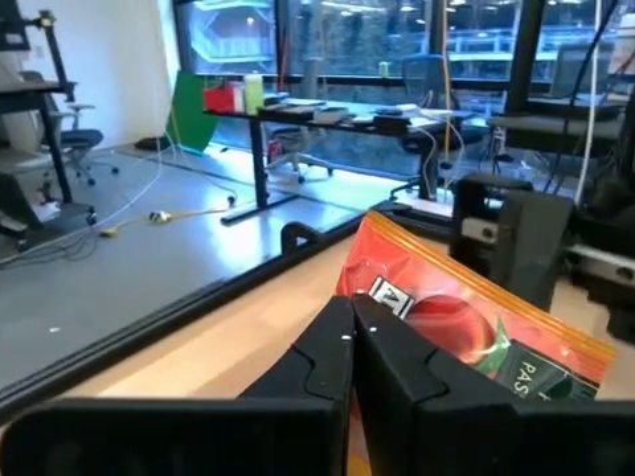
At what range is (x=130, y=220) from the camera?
3.17m

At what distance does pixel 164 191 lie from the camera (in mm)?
3777

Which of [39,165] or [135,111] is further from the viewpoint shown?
[135,111]

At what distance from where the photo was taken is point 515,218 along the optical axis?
195mm

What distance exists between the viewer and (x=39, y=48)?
312.9 centimetres

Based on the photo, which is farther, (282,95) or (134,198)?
(134,198)

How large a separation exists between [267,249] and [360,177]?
1581 millimetres

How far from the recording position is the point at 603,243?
0.627 feet

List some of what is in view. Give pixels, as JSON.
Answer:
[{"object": "sachet", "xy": [467, 332]}]

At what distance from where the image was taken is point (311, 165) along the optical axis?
13.723 ft

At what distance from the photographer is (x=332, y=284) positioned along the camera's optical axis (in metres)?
0.61

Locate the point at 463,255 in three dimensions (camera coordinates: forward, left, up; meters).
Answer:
(0.237, -0.081, -0.010)

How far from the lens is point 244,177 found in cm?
403.3

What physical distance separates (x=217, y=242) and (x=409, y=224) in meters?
2.19

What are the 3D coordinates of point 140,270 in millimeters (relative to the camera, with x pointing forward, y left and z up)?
(2454, 1021, -188)

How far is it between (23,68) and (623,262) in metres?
3.75

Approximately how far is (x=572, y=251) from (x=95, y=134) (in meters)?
4.53

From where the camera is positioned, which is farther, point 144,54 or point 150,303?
point 144,54
